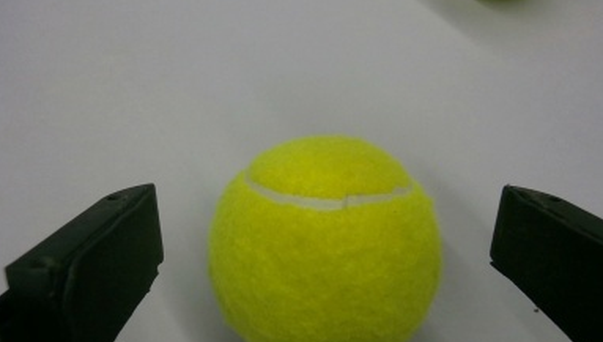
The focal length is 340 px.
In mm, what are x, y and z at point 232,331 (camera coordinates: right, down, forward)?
(-25, 58, 122)

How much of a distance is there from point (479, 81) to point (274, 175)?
14.1 cm

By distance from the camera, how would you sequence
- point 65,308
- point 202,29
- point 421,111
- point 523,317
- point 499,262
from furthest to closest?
point 202,29
point 421,111
point 523,317
point 499,262
point 65,308

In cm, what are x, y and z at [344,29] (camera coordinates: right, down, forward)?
(2.3, -7.7, 18.7)

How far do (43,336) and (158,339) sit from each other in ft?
0.26

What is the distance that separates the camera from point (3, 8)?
191mm

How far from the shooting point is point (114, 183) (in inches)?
5.76

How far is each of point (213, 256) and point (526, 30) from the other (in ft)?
0.67

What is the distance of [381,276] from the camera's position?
0.07 metres

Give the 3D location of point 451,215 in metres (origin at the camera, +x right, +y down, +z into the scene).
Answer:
(0.062, 0.018, 0.142)

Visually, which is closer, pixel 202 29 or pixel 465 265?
pixel 465 265

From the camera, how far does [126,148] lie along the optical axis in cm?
15.4

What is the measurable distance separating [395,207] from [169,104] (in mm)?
128

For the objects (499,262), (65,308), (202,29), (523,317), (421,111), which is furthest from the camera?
(202,29)

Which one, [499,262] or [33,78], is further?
[33,78]

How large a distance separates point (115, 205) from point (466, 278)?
12.4 centimetres

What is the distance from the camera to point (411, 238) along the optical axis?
0.08 meters

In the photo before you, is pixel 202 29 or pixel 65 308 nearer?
pixel 65 308

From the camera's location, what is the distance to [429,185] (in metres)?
0.15

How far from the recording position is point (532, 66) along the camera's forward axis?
0.18m

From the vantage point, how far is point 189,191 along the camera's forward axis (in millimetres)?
145

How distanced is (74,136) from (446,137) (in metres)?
0.17

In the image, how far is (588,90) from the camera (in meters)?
0.17
